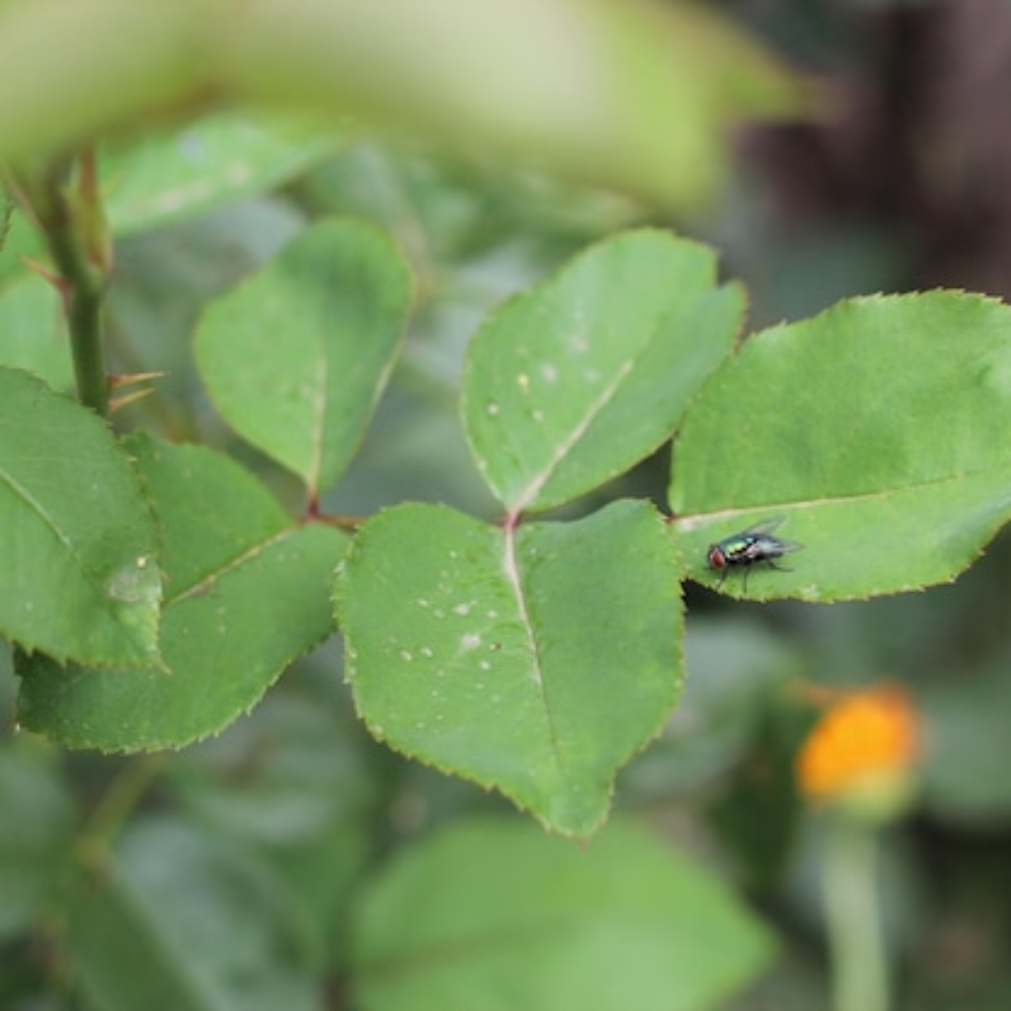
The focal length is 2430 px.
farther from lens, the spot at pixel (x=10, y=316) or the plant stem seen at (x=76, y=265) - the spot at pixel (x=10, y=316)
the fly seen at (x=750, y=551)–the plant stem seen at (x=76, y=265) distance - 72 millimeters
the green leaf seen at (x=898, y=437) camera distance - 242 millimeters
